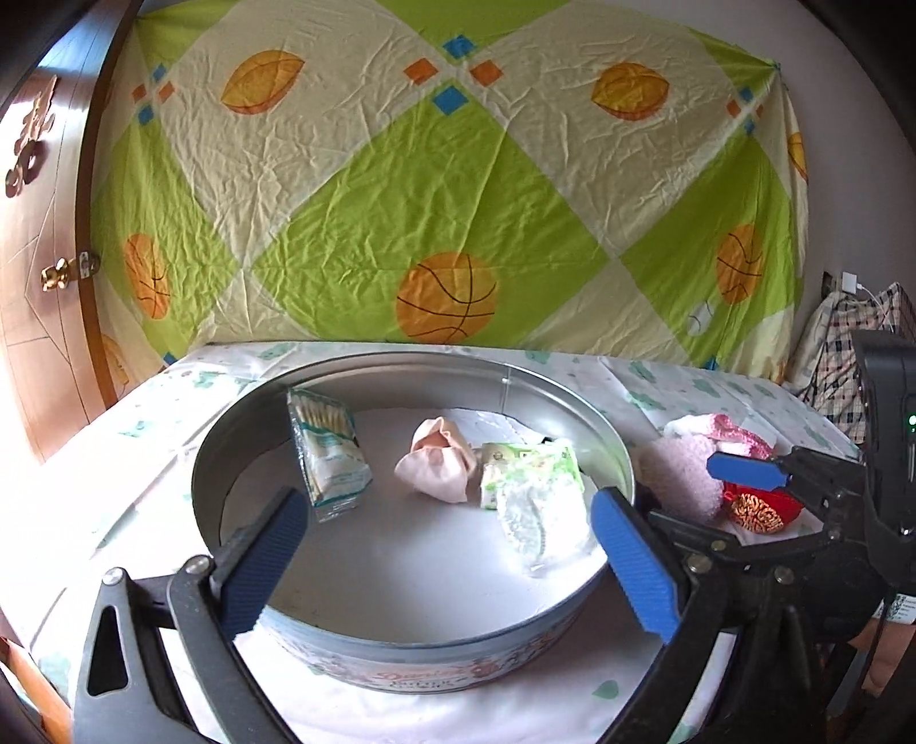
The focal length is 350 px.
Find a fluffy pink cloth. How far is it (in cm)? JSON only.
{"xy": [440, 460], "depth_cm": 22.9}
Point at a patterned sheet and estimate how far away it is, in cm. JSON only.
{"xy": [583, 177], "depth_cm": 40.0}
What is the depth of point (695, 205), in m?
0.41
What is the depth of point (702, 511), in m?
0.19
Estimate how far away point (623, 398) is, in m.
0.41
